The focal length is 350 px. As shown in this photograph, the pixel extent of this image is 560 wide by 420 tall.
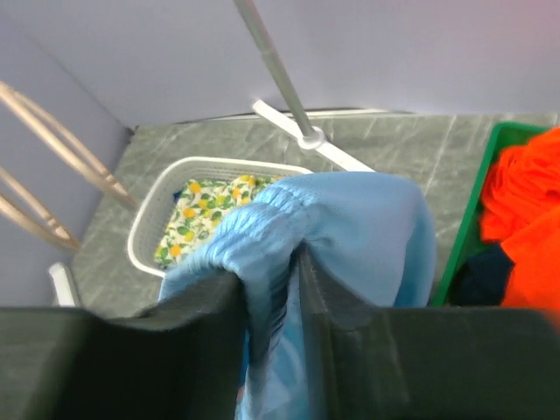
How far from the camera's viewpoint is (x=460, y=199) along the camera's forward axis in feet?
1.903

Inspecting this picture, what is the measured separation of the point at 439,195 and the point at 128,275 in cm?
62.5

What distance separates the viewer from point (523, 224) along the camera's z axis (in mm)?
493

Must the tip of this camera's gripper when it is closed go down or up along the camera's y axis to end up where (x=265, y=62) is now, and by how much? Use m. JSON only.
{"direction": "up", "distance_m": 0.240}

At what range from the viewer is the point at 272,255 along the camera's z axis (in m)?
0.125

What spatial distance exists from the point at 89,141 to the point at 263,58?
559 mm

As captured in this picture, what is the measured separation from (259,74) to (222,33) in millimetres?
112

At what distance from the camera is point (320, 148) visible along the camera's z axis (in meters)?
0.689

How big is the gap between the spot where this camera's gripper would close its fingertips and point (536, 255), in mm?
353

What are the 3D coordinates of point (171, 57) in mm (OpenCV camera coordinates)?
(-242, -315, 714)

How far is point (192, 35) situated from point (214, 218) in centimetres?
35.7

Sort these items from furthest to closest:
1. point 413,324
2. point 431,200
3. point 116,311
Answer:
point 116,311
point 431,200
point 413,324

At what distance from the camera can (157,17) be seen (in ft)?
2.087

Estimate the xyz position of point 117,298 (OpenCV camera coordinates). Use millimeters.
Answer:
(-340, 182, 688)

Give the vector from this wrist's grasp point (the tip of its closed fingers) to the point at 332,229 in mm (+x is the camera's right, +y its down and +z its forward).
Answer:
(26, -9, 8)

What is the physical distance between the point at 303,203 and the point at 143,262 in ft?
1.777

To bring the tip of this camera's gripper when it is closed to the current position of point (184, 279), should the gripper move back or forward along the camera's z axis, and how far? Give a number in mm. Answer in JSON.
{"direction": "back", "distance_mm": 29}

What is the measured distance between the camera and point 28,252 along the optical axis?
714 mm

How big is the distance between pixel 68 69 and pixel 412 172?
0.785 m

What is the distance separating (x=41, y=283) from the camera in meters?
0.741

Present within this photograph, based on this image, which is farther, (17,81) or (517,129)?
(17,81)

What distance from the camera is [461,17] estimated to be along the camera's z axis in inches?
20.21

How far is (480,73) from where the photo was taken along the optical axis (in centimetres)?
58.5

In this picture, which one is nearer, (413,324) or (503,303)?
(413,324)

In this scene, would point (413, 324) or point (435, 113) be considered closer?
point (413, 324)

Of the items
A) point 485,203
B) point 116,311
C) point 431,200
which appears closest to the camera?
point 485,203

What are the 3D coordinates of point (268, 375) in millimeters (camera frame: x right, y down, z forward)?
(-7, 61, 124)
